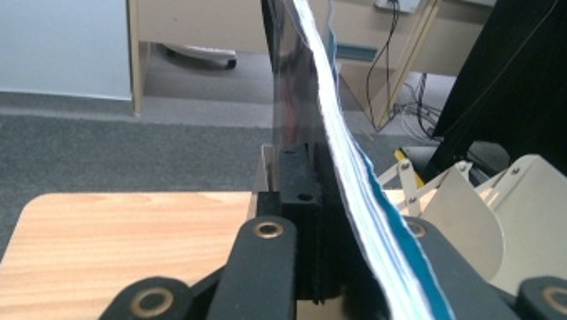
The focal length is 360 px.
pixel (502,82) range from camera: 143.0 centimeters
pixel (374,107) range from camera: 190.0 centimeters
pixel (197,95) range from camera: 179.0 centimeters
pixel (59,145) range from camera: 133.9 centimeters
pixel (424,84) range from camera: 200.7 centimeters
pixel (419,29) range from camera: 158.9 centimeters
